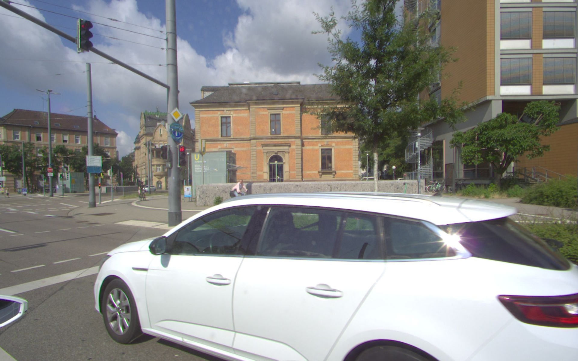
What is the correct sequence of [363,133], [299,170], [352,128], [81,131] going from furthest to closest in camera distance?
[81,131], [299,170], [352,128], [363,133]

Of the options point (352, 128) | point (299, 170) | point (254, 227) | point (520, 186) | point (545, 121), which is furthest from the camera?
point (299, 170)

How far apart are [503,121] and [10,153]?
8595 cm

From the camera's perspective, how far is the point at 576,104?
23903 mm

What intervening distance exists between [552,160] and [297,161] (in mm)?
23110

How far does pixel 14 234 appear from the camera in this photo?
1009 cm

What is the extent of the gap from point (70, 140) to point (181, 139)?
269 feet

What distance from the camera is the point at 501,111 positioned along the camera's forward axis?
23930 mm

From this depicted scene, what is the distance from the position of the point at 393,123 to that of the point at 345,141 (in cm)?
3004

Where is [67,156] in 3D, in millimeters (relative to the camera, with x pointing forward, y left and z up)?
(72775, 54610, 7077)

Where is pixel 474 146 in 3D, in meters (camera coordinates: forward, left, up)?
(23.11, -14.48, 3.00)

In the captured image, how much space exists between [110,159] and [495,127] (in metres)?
81.3

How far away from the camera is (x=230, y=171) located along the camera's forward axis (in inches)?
1116

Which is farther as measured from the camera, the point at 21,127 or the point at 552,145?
the point at 21,127

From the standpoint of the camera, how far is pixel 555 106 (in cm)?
2016

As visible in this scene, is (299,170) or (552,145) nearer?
(552,145)

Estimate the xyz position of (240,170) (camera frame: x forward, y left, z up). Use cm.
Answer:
(3642, 599, 190)

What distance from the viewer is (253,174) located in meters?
35.6

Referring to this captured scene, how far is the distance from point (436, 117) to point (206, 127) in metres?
33.2

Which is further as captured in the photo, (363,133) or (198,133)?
(198,133)

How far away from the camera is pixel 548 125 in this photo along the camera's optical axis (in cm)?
1868

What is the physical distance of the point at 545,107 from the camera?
20.4 m

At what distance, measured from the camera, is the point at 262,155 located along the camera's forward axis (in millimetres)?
35627
